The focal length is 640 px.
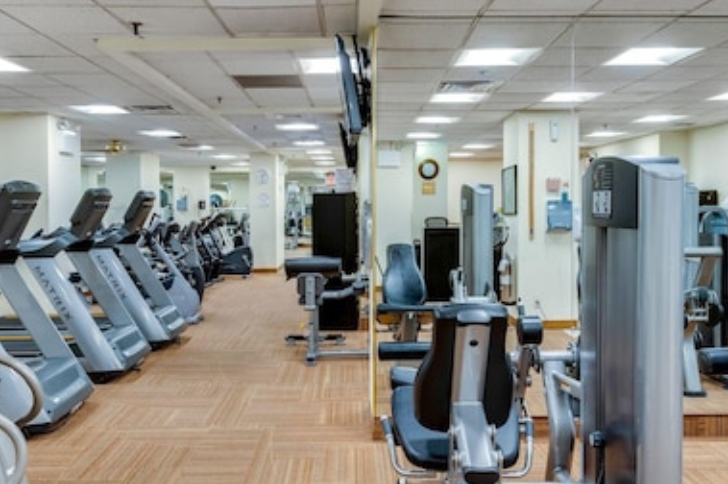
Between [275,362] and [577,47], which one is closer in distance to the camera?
[577,47]

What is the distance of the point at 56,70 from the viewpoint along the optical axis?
18.9 feet

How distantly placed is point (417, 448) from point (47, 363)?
3325 millimetres

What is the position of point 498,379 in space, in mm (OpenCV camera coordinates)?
(454, 463, 2197)

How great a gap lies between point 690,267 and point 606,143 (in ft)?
15.5

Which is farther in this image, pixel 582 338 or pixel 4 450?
pixel 4 450

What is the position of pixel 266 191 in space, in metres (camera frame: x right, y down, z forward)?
(-2.04, -1.07, 13.39)

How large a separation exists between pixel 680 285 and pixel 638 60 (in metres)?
4.01

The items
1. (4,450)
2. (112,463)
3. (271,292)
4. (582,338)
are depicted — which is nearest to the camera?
(582,338)

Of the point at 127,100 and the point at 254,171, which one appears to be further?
the point at 254,171

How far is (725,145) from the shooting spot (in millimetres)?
6603

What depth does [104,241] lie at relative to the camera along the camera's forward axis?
237 inches

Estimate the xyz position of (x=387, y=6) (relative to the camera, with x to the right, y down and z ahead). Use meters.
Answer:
(0.14, -1.48, 4.02)

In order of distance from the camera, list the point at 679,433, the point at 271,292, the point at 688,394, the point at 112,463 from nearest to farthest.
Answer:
the point at 679,433, the point at 112,463, the point at 688,394, the point at 271,292

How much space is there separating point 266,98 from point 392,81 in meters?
1.73

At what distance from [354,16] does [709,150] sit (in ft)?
15.6

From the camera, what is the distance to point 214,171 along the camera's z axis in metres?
22.2

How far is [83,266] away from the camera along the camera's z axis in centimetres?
591

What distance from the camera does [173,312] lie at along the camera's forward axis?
6974 mm

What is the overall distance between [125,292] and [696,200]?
208 inches

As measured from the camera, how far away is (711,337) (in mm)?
5309

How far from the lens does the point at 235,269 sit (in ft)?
35.1

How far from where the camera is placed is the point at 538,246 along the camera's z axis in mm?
6203
